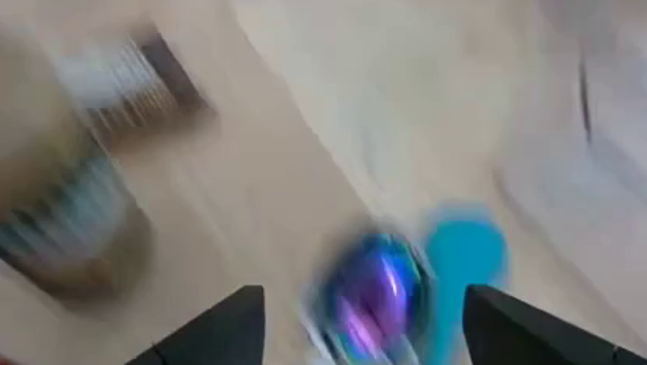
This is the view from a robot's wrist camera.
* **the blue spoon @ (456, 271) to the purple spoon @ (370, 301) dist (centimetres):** 4.3
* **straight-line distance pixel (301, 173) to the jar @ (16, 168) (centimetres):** 13.3
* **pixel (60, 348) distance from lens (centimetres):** 20.4
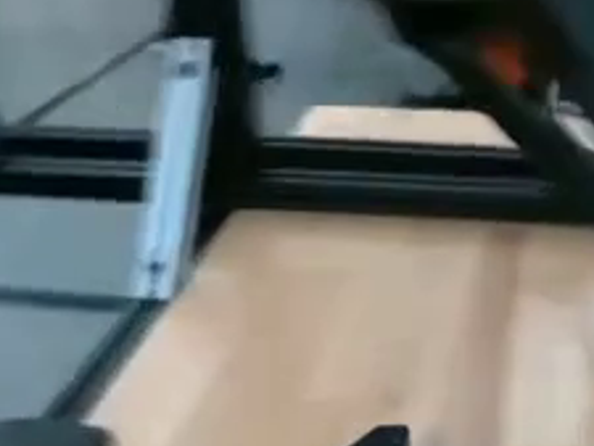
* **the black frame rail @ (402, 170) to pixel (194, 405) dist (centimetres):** 23.0
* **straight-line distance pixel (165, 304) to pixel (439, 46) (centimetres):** 26.2
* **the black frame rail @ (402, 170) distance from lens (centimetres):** 55.4
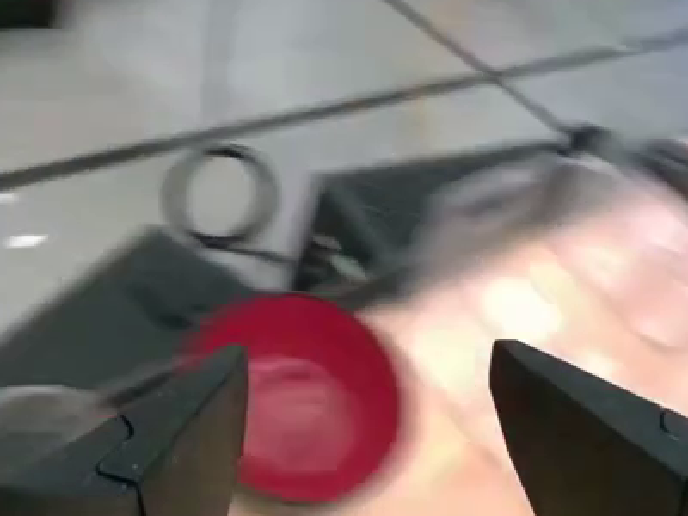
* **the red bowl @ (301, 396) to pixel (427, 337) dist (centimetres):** 12.9
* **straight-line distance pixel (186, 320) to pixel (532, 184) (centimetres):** 45.7
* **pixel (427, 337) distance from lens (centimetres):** 38.7
